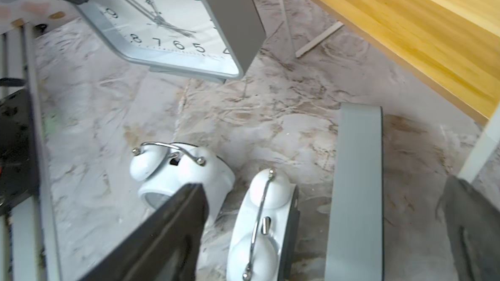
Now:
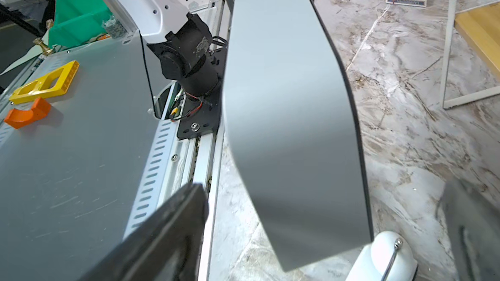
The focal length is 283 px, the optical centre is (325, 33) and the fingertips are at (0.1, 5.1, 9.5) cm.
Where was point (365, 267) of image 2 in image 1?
[247, 210]
